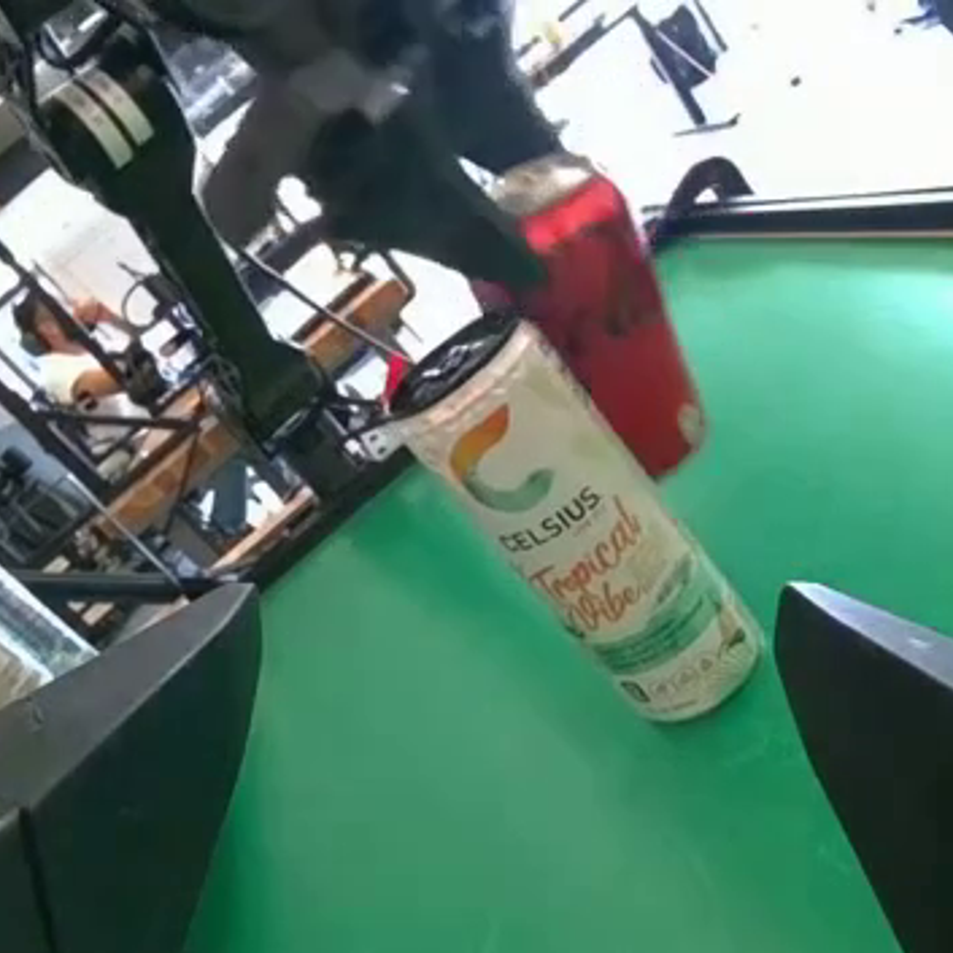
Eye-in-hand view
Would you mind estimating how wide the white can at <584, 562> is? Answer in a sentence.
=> The estimated width of the white can at <584, 562> is 5.4 centimetres.
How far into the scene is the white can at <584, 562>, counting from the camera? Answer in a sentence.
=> The z-distance from the camera to the white can at <584, 562> is 29.4 centimetres.
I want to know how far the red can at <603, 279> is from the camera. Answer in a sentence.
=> The z-distance from the camera to the red can at <603, 279> is 30.3 centimetres.
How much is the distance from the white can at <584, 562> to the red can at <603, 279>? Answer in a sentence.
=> As the crow flies, the white can at <584, 562> to the red can at <603, 279> is 9.8 centimetres.
